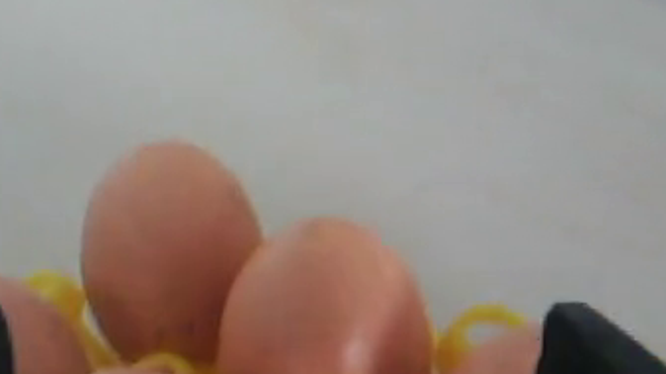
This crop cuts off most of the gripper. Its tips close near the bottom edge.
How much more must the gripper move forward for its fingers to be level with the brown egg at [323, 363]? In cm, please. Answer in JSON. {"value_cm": 4.6}
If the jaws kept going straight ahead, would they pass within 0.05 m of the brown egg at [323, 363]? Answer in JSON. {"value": true}
